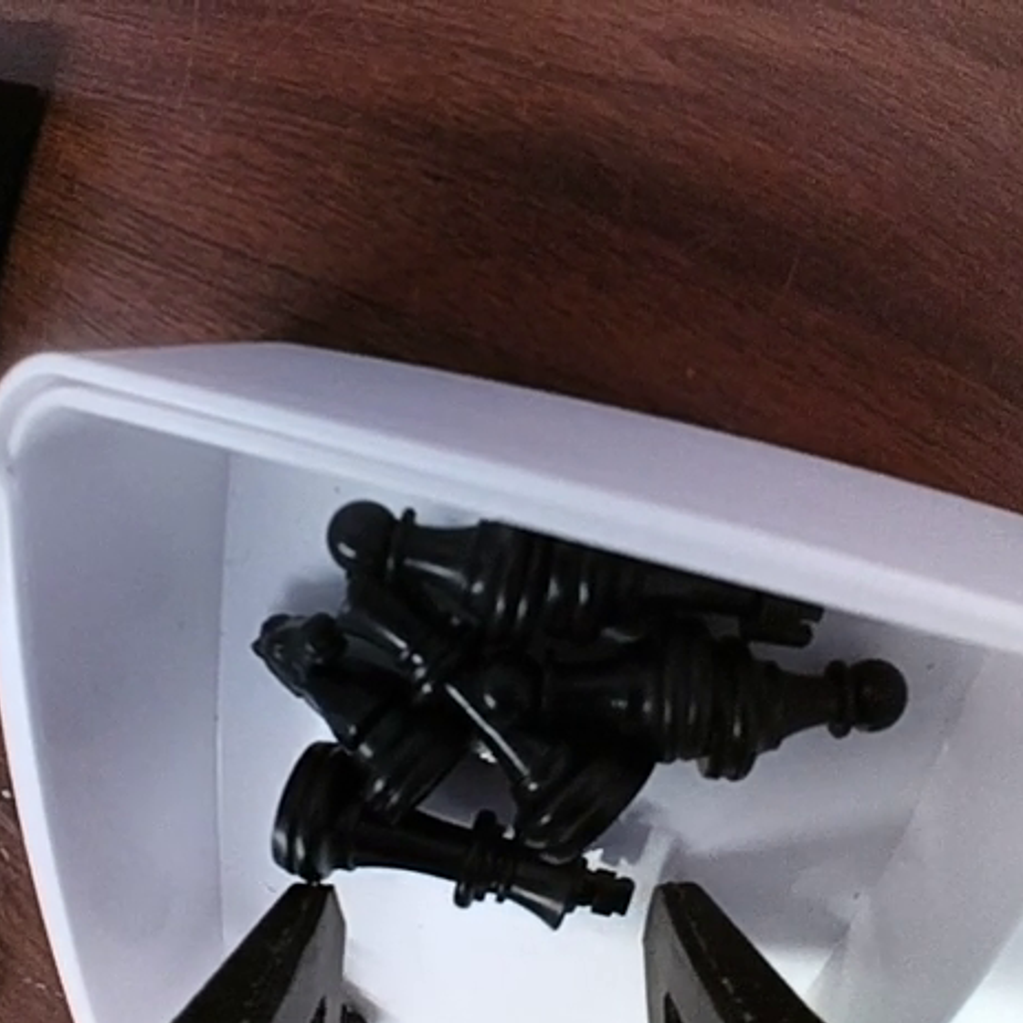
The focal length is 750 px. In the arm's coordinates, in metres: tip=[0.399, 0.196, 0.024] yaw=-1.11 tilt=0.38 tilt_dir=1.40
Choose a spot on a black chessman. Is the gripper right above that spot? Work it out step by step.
Black chessman: pixel (325, 827)
Where the gripper would land: (511, 892)
Error right in the image ≈ -0.017 m
Error up in the image ≈ 0.020 m
Image right, in the arm's axes = (cos(yaw), sin(yaw)) = (cos(-1.11), sin(-1.11)) = (0.445, -0.896)
Image up, in the arm's axes = (-sin(yaw), cos(yaw)) = (0.896, 0.445)
Move = error right × image right + error up × image up = -0.017 × (0.445, -0.896) + 0.020 × (0.896, 0.445) = (0.010, 0.024) m
Goal = tip + move = (0.399, 0.196) + (0.010, 0.024) = (0.409, 0.220) m
Length of the move = √(0.010² + 0.024²) = 0.026 m
Lined up (within 0.02 m)? 0.026 ≥ 0.02, so no
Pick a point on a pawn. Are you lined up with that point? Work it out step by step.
Pawn: pixel (405, 750)
Where the gripper would land: (511, 892)
Error right in the image ≈ -0.009 m
Error up in the image ≈ 0.029 m
Image right, in the arm's axes = (cos(yaw), sin(yaw)) = (cos(-1.11), sin(-1.11)) = (0.445, -0.896)
Image up, in the arm's axes = (-sin(yaw), cos(yaw)) = (0.896, 0.445)
Move = error right × image right + error up × image up = -0.009 × (0.445, -0.896) + 0.029 × (0.896, 0.445) = (0.022, 0.021) m
Goal = tip + move = (0.399, 0.196) + (0.022, 0.021) = (0.421, 0.217) m
Length of the move = √(0.022² + 0.021²) = 0.030 m
Lined up (within 0.02 m)? 0.030 ≥ 0.02, so no
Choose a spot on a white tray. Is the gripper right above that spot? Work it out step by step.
White tray: pixel (164, 487)
Where the gripper would land: (511, 892)
Error right in the image ≈ -0.037 m
Error up in the image ≈ 0.060 m
Image right, in the arm's axes = (cos(yaw), sin(yaw)) = (cos(-1.11), sin(-1.11)) = (0.445, -0.896)
Image up, in the arm's axes = (-sin(yaw), cos(yaw)) = (0.896, 0.445)
Move = error right × image right + error up × image up = -0.037 × (0.445, -0.896) + 0.060 × (0.896, 0.445) = (0.037, 0.060) m
Goal = tip + move = (0.399, 0.196) + (0.037, 0.060) = (0.436, 0.256) m
Length of the move = √(0.037² + 0.060²) = 0.070 m
Lined up (within 0.02 m)? 0.070 ≥ 0.02, so no
